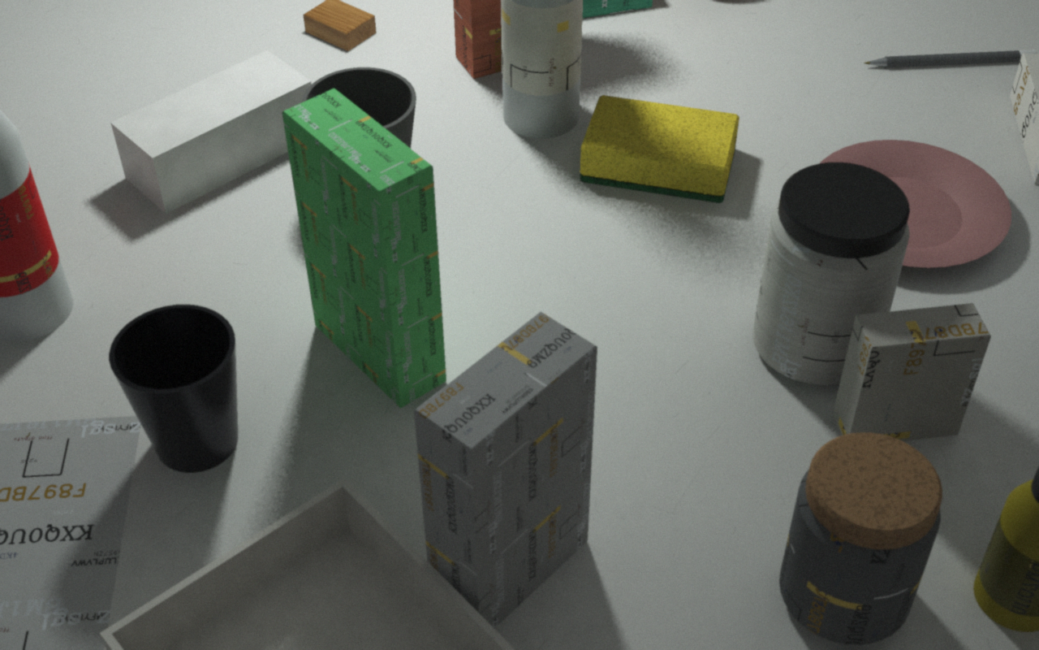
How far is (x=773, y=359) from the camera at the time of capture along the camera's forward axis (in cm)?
85.9

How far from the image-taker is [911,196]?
38.94 inches

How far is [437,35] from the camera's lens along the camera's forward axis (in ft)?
3.77

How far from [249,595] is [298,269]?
0.27m

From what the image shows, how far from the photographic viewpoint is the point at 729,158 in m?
0.98

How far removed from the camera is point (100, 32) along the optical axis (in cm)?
115.7

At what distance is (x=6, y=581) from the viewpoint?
759 millimetres

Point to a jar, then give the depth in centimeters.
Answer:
(860,538), 66.3 centimeters

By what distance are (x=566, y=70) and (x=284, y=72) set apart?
213 mm

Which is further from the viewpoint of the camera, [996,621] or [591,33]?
[591,33]

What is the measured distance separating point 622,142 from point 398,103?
0.16 m

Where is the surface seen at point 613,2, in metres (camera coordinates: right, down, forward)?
(0.081, -0.277, 1.165)

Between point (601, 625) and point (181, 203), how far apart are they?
1.511 feet

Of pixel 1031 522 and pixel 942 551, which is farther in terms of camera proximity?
pixel 942 551

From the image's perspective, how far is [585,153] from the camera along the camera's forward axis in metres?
0.99

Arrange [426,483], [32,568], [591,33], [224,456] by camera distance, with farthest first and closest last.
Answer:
[591,33], [224,456], [32,568], [426,483]

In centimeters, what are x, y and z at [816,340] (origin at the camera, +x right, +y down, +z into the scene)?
(18.2, 1.0, 82.8)

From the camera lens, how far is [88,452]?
825mm

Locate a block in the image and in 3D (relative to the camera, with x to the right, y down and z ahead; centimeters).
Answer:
[339, 23], at (-15.0, -25.1, 113.1)
